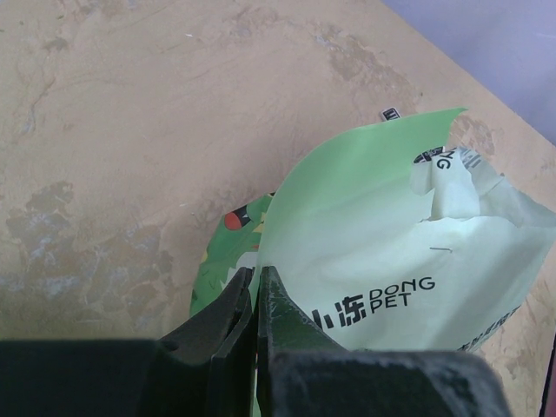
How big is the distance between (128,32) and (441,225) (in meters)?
0.381

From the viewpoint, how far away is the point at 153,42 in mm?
405

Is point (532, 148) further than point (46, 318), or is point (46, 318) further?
point (532, 148)

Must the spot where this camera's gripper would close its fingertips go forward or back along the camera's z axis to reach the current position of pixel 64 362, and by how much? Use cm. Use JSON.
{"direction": "back", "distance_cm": 11.6}

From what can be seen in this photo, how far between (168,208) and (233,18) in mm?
261

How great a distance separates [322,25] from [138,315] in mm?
426

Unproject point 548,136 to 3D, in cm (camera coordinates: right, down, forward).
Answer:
(44.3, -11.7, 60.5)

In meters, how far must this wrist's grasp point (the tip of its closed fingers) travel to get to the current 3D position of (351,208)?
0.052

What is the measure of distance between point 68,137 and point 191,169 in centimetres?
11.3

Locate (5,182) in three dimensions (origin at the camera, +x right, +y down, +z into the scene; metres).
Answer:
(-0.226, -0.021, 0.307)

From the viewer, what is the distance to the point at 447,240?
177 millimetres

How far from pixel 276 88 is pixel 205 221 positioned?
189 mm

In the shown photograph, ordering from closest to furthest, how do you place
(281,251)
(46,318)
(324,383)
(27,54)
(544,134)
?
(324,383), (281,251), (46,318), (27,54), (544,134)

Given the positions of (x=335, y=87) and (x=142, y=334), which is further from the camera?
(x=335, y=87)

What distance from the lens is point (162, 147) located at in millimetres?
365

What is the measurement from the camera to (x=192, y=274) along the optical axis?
33.0 cm

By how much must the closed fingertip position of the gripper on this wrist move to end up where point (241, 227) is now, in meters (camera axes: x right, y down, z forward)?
(-0.027, -0.009, 0.203)

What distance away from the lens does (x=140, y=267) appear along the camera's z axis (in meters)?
0.318

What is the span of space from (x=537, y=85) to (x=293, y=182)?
23.01 inches

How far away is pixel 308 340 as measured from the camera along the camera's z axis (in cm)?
7.6

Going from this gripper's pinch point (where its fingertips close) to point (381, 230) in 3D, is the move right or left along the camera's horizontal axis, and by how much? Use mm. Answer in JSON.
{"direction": "right", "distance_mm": 55}

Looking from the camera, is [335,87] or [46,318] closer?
[46,318]

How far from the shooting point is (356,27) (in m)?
0.524

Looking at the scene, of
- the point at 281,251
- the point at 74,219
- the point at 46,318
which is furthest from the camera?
the point at 74,219

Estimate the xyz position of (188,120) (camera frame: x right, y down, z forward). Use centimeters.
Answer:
(-9.2, -9.0, 38.5)

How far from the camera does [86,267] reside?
0.305m

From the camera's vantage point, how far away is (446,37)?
0.574 meters
